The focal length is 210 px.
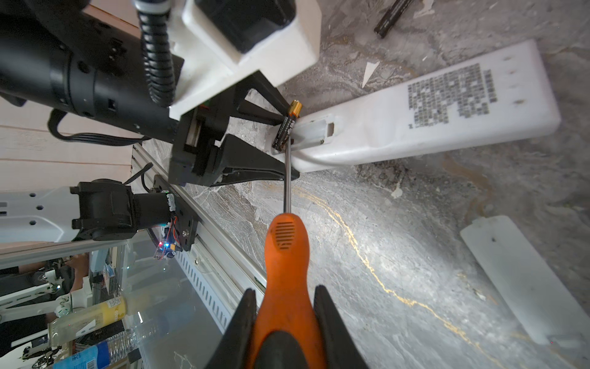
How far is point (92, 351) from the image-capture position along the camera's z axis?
0.534 m

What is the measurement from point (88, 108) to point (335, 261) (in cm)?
20.9

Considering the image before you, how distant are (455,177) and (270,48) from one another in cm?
13.7

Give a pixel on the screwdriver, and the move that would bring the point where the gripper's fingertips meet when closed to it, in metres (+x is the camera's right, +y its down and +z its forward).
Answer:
(287, 255), offset (0.004, -0.018, 0.001)

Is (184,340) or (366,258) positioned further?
(184,340)

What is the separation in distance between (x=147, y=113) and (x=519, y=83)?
0.655ft

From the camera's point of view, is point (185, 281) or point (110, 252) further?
point (110, 252)

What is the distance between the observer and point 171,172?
0.131 meters

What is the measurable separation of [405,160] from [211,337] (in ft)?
1.201

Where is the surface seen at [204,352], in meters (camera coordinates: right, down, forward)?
(-0.128, 0.268, 0.343)

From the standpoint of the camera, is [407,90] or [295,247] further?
[407,90]

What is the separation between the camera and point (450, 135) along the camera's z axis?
0.111 metres

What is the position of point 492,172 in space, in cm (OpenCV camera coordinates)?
(12.6, -0.5, 12.3)

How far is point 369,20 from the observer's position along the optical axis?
0.168m

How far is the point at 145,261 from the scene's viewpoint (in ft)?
1.778

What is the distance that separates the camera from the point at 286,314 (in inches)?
2.85

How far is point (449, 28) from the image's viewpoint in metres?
0.135

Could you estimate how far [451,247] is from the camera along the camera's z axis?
136 millimetres
